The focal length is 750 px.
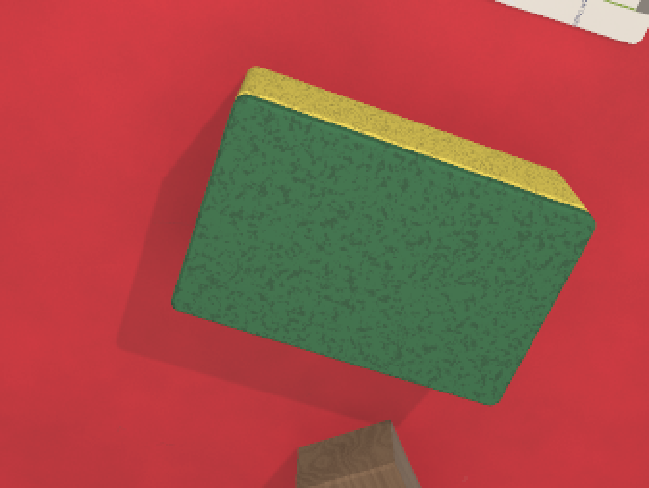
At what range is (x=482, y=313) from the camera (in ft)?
0.765

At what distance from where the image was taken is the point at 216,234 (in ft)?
0.729

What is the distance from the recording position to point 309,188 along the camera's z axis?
0.706 ft

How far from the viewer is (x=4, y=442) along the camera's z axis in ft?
1.015

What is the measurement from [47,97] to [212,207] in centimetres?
7.5

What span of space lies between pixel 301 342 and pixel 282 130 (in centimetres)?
7.0

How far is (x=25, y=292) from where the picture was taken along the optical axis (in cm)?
27.8

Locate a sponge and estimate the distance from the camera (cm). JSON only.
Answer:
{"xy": [378, 240], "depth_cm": 22.2}

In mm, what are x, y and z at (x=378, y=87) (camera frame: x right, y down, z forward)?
(18, -51, 242)

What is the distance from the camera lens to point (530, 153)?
25.2 centimetres

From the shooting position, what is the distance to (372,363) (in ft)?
0.793

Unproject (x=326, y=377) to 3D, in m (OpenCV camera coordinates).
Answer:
(0.001, 0.051, 0.293)

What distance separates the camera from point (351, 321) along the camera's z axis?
23.5 cm
